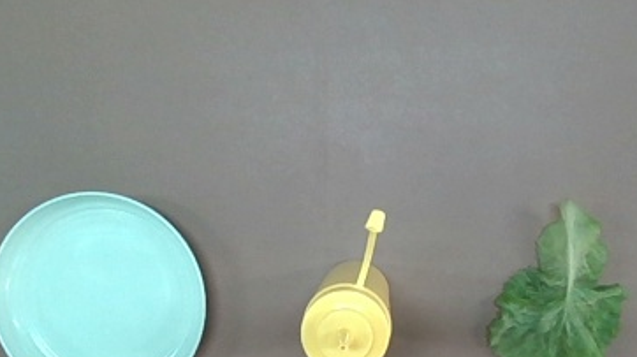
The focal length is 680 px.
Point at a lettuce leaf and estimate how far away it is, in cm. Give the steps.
Position in the image: (556, 324)
Endpoints: (510, 279), (621, 315)
Size in pixels = sqrt((621 - 510)^2 + (315 - 279)^2) = 117 px
Real size ≈ 10.5 cm
Depth = focal length * real size / size in pixels = 680 * 10.5 / 117 = 61.0 cm
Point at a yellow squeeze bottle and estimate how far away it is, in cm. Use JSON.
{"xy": [345, 329], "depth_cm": 46.1}
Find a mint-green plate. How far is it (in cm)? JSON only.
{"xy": [99, 291], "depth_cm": 62.8}
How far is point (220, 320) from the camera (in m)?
0.637
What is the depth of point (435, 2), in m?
0.597
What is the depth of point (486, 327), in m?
0.632
